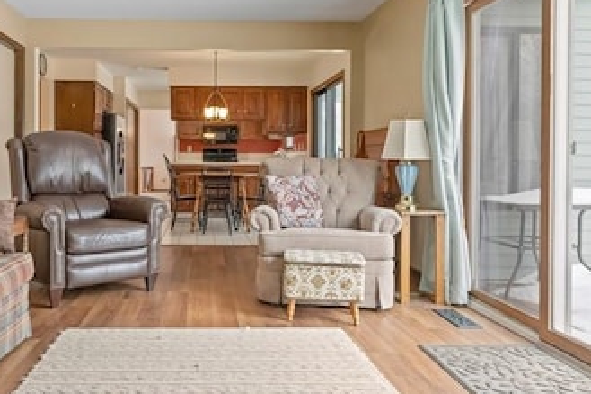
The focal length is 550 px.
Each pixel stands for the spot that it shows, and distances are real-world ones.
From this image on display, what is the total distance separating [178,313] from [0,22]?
3415mm

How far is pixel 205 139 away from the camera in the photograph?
9.81 meters

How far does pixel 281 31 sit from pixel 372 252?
10.7ft

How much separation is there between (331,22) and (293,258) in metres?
3.54

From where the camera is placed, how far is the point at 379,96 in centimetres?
566

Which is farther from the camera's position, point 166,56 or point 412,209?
point 166,56

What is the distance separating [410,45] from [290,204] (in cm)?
184

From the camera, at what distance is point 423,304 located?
160 inches

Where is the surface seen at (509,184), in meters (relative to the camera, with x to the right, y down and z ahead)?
(1.32, -0.10, 3.79)

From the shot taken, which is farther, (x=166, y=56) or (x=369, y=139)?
(x=166, y=56)

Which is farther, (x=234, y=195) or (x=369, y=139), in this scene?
(x=234, y=195)

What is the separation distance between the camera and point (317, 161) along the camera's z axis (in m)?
4.40

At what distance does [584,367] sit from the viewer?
117 inches

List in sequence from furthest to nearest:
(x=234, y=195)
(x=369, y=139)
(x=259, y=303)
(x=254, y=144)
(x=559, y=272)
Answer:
(x=254, y=144)
(x=234, y=195)
(x=369, y=139)
(x=259, y=303)
(x=559, y=272)

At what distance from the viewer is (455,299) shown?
4.03 meters

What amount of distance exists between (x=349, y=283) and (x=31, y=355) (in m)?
1.85

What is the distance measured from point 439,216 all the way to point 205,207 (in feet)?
13.8

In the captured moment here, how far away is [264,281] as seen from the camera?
385 cm

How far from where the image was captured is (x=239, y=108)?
9.49 m

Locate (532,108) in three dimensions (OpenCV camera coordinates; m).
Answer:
(1.38, -0.54, 3.51)

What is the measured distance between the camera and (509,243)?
12.6 ft

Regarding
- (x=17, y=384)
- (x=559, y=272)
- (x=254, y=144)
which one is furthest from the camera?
(x=254, y=144)

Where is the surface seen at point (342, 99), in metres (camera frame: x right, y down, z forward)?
(0.59, -1.28, 7.32)
